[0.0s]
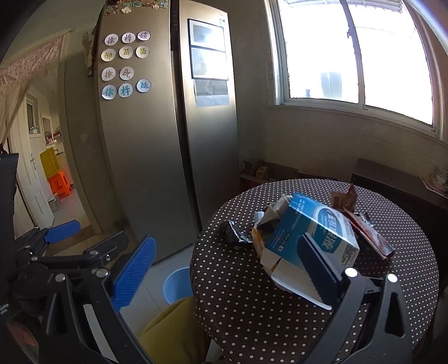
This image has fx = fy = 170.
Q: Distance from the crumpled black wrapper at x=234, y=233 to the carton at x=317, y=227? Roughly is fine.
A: 15 centimeters
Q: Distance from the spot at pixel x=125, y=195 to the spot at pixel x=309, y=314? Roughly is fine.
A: 94 centimeters
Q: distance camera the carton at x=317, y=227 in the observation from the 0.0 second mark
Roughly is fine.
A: 19 centimeters
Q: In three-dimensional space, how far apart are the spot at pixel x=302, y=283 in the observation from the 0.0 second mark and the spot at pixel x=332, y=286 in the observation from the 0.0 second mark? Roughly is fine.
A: 13 centimeters
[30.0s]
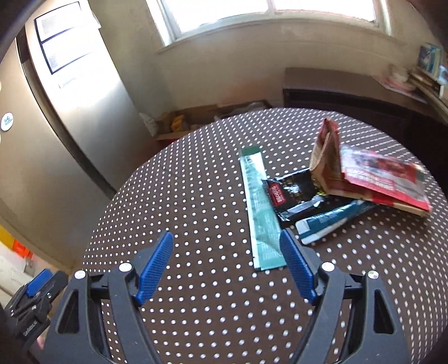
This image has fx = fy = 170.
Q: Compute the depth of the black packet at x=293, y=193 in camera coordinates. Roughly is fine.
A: 16 centimeters
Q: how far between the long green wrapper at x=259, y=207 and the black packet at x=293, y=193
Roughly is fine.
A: 4 centimeters
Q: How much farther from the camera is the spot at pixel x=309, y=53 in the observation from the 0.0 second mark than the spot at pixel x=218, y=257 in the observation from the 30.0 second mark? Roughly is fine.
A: 85 centimeters
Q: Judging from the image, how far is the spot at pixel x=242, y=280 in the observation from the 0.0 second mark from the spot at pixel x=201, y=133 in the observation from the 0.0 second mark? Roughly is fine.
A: 96 centimeters
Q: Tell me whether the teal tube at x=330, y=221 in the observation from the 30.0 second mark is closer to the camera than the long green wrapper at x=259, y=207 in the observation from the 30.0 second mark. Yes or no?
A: yes
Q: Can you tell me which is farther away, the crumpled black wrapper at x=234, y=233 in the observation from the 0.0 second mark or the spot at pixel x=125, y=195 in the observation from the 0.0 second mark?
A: the spot at pixel x=125, y=195 in the observation from the 0.0 second mark
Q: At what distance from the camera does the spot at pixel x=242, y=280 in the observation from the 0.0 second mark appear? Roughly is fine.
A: 23 centimeters
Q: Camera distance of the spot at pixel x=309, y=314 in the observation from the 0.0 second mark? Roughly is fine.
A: 16 centimeters
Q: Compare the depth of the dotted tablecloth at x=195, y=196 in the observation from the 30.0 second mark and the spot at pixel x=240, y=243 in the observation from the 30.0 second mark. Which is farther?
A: the dotted tablecloth at x=195, y=196 in the observation from the 30.0 second mark
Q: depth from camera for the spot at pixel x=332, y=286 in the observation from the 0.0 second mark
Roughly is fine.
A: 6 centimeters
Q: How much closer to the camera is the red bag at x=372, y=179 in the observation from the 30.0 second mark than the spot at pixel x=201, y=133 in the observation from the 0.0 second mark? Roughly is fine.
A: 91 centimeters
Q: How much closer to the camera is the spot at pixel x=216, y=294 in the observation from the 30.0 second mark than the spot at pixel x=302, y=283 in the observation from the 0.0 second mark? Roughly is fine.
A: 4 centimeters
